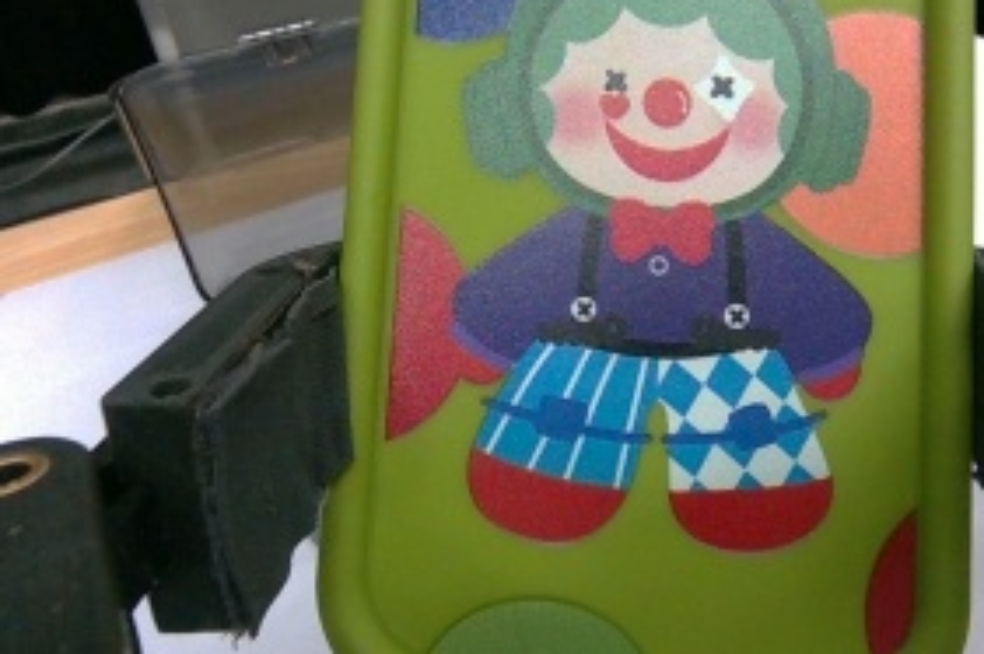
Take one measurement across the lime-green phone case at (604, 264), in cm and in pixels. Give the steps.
Actual size ~ 6.8 cm
Edges: (343, 263), (966, 267)
Size in pixels = sqrt((966 - 343)**2 + (267 - 263)**2) = 623 px
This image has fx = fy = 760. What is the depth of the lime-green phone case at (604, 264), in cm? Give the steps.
Distance from the camera = focal length * actual size / size in pixels = 760 * 6.8 / 623 = 8.3 cm
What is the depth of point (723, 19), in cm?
8.7
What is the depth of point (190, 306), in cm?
32.0
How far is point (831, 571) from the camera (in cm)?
8.6
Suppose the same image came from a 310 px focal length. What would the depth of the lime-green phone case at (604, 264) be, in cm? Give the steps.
Distance from the camera = focal length * actual size / size in pixels = 310 * 6.8 / 623 = 3.4 cm
